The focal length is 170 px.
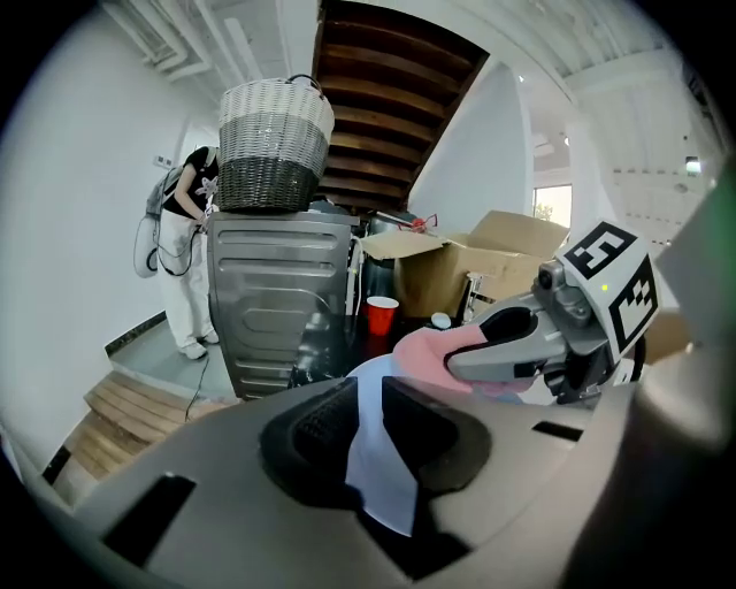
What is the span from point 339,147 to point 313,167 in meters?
1.46

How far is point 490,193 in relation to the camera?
3.319ft

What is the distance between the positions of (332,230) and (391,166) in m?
1.81

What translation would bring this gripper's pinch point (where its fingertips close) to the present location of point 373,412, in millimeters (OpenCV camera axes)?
(-4, 94, 82)

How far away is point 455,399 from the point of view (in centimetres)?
6.0

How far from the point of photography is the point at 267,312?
1.855ft

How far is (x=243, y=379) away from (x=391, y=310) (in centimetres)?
73.7

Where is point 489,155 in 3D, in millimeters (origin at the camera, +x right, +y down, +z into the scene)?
(898, -1044, 953)

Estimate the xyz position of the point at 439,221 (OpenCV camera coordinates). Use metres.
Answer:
(0.713, -0.745, 1.641)

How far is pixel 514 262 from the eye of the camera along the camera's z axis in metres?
0.55

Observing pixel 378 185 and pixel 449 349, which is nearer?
pixel 449 349

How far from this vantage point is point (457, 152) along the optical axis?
1283mm

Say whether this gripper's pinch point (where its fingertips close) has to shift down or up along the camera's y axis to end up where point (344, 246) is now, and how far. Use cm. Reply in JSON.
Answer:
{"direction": "up", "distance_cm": 21.2}

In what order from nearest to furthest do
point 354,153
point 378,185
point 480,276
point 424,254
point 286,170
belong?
point 286,170, point 480,276, point 424,254, point 354,153, point 378,185

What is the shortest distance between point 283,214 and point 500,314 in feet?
1.96

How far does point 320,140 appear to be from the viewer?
0.45 m

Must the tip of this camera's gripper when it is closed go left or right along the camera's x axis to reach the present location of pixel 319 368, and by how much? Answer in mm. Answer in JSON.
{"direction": "left", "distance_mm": 91}

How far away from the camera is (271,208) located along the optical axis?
47.1 cm

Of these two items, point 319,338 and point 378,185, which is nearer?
point 319,338

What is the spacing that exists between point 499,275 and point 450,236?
542 mm

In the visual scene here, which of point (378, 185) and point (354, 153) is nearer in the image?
point (354, 153)

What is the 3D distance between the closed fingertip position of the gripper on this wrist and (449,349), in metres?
0.07

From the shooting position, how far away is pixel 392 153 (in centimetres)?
153.2

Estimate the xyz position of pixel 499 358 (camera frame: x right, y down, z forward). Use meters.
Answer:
(0.100, 0.050, 0.113)

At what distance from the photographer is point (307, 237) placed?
53.1 centimetres

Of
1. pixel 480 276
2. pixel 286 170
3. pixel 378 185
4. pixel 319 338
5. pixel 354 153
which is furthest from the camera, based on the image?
pixel 378 185

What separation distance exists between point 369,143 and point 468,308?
1.87m
